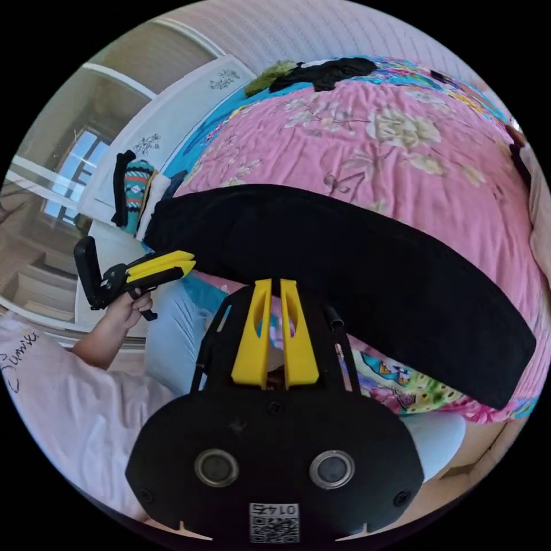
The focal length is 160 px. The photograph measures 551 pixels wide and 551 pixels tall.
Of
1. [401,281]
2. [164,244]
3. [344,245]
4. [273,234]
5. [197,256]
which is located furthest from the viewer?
[164,244]

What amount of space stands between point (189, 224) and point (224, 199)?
0.417 feet

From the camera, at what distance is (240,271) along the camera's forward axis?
0.277 meters

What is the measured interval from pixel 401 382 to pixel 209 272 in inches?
15.48

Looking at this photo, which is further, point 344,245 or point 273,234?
point 273,234

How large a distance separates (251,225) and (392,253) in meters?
0.231

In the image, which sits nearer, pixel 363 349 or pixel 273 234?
pixel 363 349

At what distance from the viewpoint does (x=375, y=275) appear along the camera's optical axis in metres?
0.175

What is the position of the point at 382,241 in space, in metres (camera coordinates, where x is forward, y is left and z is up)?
(0.177, -0.136, 0.051)

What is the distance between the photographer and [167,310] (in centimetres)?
42.5

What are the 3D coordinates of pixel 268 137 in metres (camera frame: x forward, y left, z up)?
(0.370, 0.024, 0.431)

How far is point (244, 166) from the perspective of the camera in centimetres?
37.6

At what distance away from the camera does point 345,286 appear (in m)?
0.192

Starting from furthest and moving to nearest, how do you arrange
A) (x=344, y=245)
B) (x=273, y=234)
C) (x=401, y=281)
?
(x=273, y=234) > (x=344, y=245) > (x=401, y=281)

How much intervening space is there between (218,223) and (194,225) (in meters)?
0.098

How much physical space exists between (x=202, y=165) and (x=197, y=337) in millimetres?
699

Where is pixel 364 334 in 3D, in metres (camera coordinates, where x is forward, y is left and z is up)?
(0.180, -0.112, -0.069)

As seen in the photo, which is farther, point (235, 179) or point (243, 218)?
point (235, 179)

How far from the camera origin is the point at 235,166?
0.396 m

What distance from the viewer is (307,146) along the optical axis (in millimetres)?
295

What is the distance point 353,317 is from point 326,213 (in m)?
0.153

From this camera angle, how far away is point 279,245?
0.245 m

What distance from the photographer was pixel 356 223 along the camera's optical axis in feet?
0.654
